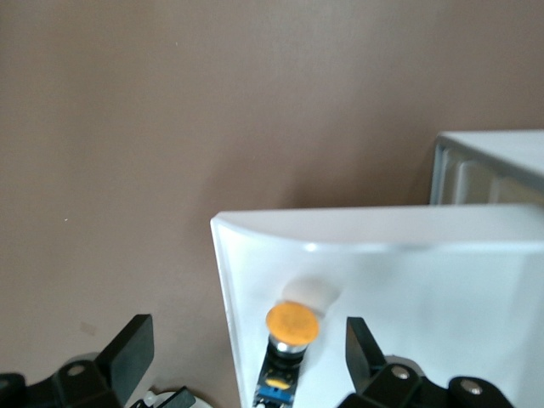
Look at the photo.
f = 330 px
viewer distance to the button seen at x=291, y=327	23.6 cm
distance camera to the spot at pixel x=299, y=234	19.8 cm
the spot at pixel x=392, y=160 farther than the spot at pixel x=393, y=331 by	16.7 cm
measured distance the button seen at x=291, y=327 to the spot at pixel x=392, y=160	26.0 cm
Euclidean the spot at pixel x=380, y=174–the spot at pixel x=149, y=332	34.2 cm
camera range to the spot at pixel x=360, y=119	39.5 cm
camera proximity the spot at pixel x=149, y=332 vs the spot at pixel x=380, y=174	The spot at pixel x=149, y=332
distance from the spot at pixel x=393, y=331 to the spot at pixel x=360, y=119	25.1 cm
